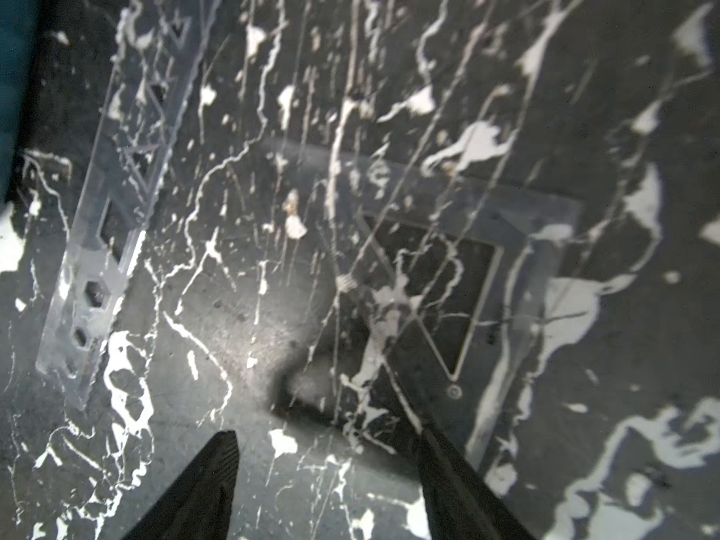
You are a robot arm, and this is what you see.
Q1. From the camera, how far is the spot at (317, 87)? Use a full sentence.
A1. In camera coordinates, the spot at (317, 87) has a depth of 9.1 cm.

Q2. Depth of the spot at (569, 413) from the viewer? Use a full sentence.
A2. The spot at (569, 413) lies at roughly 9.4 cm from the camera.

Q3. How much depth separates the spot at (330, 85) from the spot at (141, 335)? Use a full sentence.
A3. The difference in camera distance, the spot at (141, 335) minus the spot at (330, 85), is 2.4 cm.

Q4. Give me the depth of the spot at (42, 118). Use a full sentence.
A4. The distance from the camera to the spot at (42, 118) comes out to 10.7 cm.

Q5. What's the range from the camera to the spot at (523, 190)? Use a full sentence.
A5. The distance from the camera to the spot at (523, 190) comes out to 8.7 cm.

